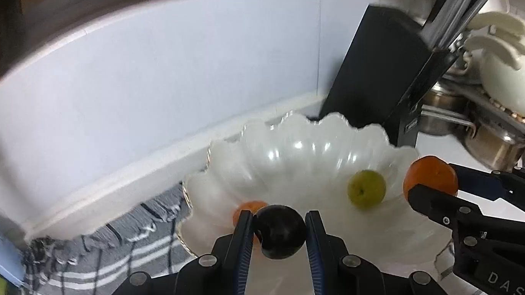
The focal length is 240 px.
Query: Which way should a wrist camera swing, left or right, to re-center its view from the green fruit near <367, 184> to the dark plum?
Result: left
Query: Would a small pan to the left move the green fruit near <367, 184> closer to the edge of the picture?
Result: yes
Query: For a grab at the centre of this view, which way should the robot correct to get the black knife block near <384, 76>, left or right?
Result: right
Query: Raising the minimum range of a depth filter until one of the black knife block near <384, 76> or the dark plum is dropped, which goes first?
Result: the dark plum
